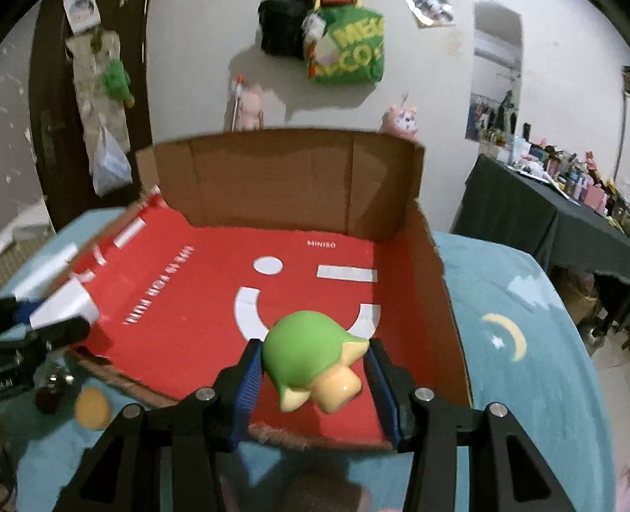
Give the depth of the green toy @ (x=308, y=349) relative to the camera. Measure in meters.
0.091 m
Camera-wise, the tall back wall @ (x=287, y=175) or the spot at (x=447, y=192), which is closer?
the tall back wall @ (x=287, y=175)
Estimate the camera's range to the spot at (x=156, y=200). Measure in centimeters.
32.7 cm
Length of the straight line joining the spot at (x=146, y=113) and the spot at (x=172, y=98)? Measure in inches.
7.6 in
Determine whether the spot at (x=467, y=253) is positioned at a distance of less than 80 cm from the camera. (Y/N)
Y
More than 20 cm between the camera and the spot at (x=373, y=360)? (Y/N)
N
